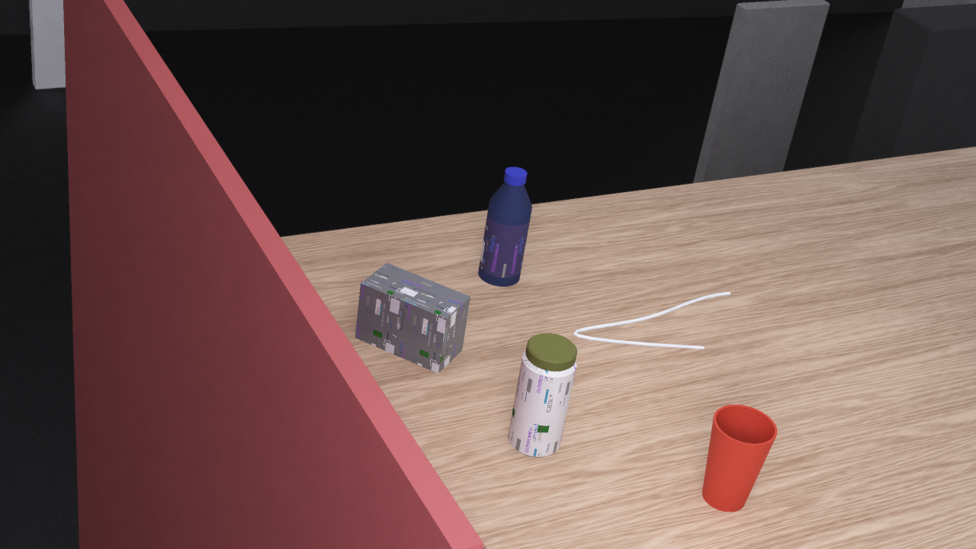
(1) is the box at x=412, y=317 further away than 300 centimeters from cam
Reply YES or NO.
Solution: NO
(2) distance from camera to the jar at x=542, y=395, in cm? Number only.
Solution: 155
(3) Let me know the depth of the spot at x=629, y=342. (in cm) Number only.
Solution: 183
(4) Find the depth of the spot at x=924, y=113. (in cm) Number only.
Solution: 291
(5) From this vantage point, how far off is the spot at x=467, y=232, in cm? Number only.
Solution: 202
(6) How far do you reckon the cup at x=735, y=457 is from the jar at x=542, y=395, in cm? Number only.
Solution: 23
